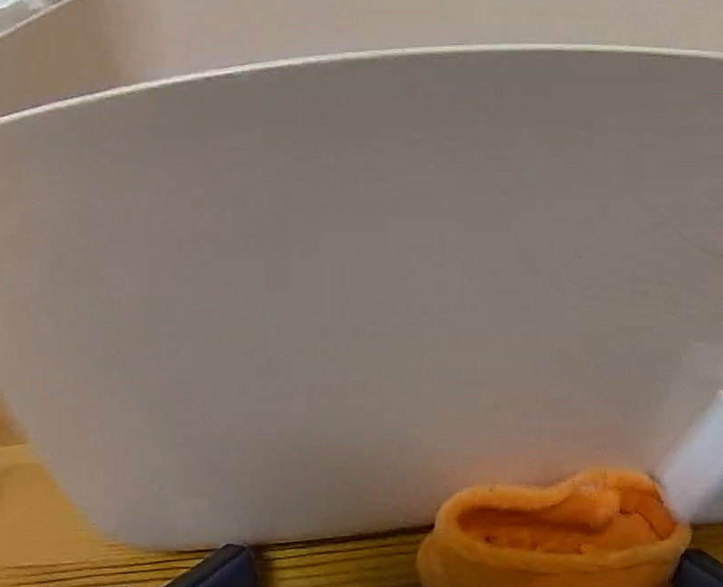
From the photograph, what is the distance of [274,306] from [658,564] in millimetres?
91

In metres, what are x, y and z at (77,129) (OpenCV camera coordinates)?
(-0.038, -0.022, 0.082)

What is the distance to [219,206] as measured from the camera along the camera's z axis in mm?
92

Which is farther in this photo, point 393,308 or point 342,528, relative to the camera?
point 342,528

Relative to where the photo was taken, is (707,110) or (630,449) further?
(630,449)

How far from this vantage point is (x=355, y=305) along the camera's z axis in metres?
0.105

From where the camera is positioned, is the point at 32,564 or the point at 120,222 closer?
the point at 120,222

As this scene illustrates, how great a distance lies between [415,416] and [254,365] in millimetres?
32

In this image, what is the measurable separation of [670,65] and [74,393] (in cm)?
11.0

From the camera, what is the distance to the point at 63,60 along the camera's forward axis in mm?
204

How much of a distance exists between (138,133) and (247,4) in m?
0.196

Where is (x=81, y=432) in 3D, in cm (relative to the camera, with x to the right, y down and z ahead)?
(-5.5, 2.5, 12.1)

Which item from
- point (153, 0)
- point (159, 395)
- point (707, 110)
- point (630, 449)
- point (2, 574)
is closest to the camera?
point (707, 110)

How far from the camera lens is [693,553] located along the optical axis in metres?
0.119

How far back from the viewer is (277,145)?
87mm

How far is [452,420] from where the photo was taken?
124mm

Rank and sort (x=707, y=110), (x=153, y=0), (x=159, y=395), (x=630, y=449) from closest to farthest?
(x=707, y=110) → (x=159, y=395) → (x=630, y=449) → (x=153, y=0)

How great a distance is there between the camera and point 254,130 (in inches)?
3.35

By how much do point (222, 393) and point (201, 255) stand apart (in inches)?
1.15

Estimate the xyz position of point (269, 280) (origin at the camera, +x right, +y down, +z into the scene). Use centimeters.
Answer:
(-1.4, -0.2, 10.1)

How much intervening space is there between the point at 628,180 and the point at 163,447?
0.095m

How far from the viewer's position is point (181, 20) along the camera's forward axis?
0.250 meters

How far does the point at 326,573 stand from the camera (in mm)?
151
